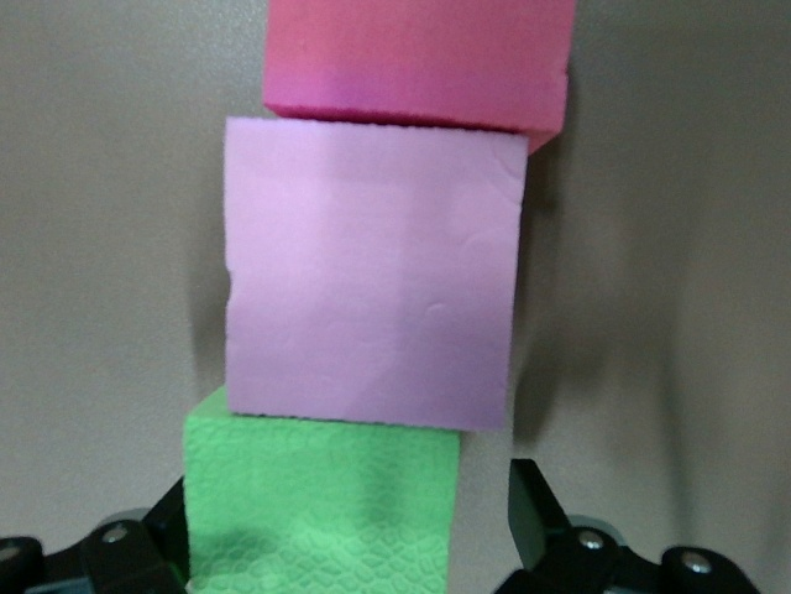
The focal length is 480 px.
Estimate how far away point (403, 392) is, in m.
0.103
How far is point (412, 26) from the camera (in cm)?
9.0
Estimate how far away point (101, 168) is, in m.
0.149
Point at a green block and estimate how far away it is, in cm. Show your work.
Location: (323, 507)
Endpoints: (184, 490), (455, 490)
Size in the image = 455 - 184 = 271 px
Real size: about 5.9 cm
Distance from the camera = focal length * real size / size in the image = 480 * 5.9 / 271 = 10.5 cm
